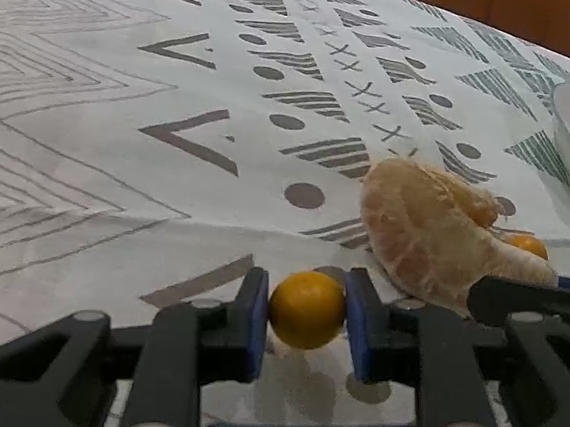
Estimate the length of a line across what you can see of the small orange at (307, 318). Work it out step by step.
Actual size ≈ 2.1 cm
Edge pixels: (307, 271), (307, 350)
Size in pixels = 350 - 271 = 79 px
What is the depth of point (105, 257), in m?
0.17
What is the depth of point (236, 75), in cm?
29.5
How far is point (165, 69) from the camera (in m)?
0.28
